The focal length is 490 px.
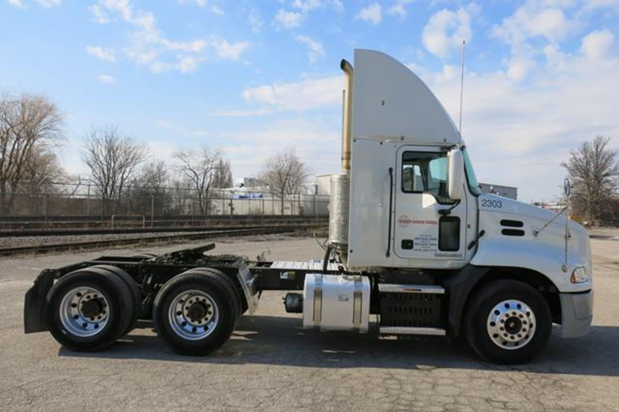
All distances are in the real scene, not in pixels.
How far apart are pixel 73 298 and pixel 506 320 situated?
5.49 meters

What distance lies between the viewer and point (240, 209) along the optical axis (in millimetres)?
56375

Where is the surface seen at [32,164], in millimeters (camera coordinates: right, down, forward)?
(-26129, -3872, 45812)

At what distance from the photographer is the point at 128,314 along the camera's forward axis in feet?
20.3

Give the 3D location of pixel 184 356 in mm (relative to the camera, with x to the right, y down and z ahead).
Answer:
(-1547, 1862, 6023)

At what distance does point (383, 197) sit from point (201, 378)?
3.12 metres

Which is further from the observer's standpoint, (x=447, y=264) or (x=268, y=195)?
(x=268, y=195)

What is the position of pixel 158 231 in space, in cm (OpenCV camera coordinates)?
(-895, 150, 2875)

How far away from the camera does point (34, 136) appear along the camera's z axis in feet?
153

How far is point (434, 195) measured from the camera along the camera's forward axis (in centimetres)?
631

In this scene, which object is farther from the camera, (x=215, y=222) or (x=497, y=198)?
(x=215, y=222)

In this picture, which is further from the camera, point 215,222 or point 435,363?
point 215,222

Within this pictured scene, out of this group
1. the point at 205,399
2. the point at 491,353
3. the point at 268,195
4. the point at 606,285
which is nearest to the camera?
the point at 205,399

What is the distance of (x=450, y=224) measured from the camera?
6336 mm

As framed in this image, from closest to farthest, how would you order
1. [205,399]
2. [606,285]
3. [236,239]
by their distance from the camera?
1. [205,399]
2. [606,285]
3. [236,239]

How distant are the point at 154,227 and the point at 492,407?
30486mm

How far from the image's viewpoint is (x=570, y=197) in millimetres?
5965

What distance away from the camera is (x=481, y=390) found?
16.9 ft

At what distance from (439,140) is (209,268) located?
3.46 meters

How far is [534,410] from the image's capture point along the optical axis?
4.64 m

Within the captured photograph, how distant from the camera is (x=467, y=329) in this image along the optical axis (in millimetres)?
6059

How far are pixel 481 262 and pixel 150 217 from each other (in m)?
34.2

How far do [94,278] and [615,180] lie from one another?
72269mm
